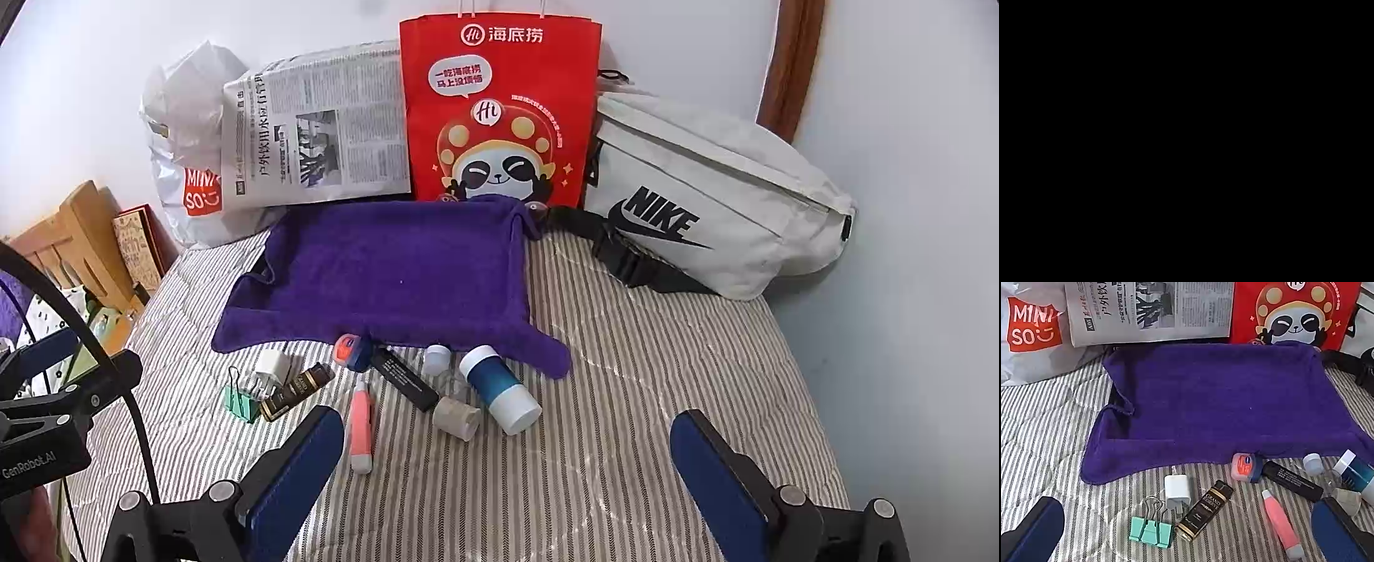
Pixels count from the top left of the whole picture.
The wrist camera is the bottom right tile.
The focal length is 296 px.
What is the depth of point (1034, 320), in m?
0.362
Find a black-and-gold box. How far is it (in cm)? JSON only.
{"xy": [1204, 510], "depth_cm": 30.1}
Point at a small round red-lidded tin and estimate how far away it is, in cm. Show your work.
Position in the image: (1246, 465)
Edge pixels: (1231, 465), (1262, 470)
Size in the image = √((1262 - 1231)² + (470 - 465)²) = 31 px
Physical size ≈ 3.6 cm
Distance = focal length × physical size / size in the image = 296 × 3.6 / 31 = 34.4 cm
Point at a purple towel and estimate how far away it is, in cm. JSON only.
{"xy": [1222, 398], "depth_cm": 43.5}
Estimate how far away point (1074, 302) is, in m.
0.357
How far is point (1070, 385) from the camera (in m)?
0.457
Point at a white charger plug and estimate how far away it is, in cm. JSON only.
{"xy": [1177, 488], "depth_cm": 30.3}
